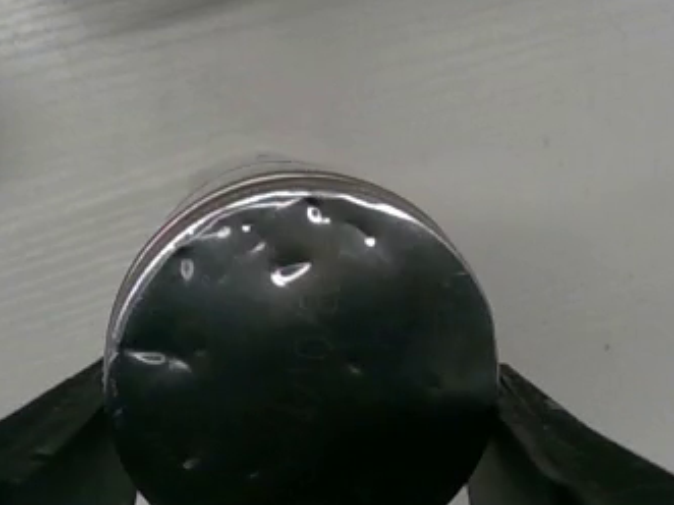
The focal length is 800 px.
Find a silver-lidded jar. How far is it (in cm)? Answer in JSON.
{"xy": [300, 387], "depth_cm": 11.3}
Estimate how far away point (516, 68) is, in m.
0.255
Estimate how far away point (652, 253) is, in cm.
27.2
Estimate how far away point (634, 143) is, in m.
0.264
